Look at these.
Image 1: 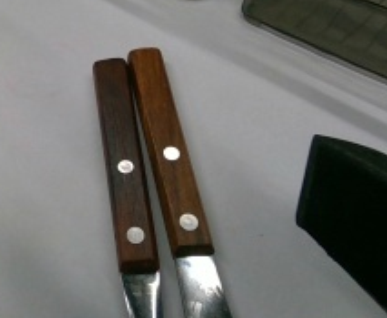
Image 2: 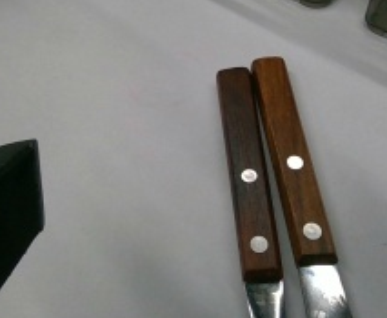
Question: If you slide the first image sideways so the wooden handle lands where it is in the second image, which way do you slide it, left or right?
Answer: Right.

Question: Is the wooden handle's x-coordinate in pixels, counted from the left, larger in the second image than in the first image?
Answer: Yes.

